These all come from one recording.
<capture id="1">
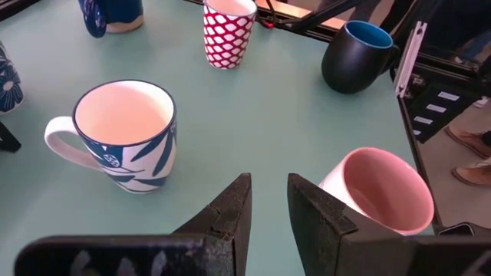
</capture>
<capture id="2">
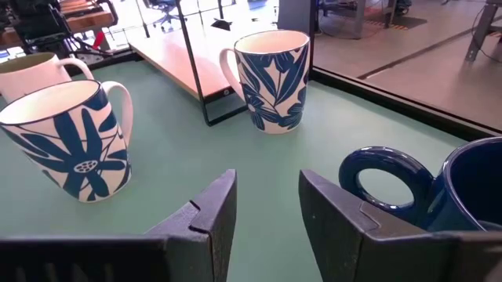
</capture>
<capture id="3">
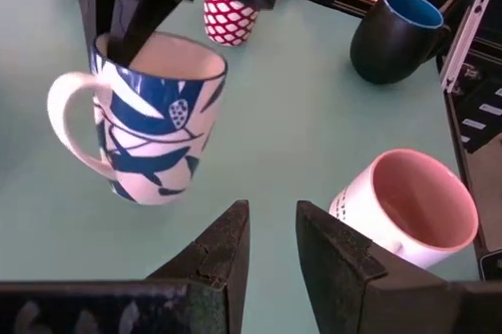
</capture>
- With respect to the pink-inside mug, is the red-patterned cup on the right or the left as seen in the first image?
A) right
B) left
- B
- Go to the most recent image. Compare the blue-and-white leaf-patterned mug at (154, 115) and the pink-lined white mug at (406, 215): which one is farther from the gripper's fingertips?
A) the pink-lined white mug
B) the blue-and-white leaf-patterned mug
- A
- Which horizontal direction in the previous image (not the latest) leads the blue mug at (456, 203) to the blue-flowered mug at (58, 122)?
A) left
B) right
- A
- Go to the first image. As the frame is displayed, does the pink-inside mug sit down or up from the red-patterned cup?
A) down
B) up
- A
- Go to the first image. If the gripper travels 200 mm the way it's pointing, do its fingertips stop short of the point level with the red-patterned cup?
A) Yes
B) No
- A
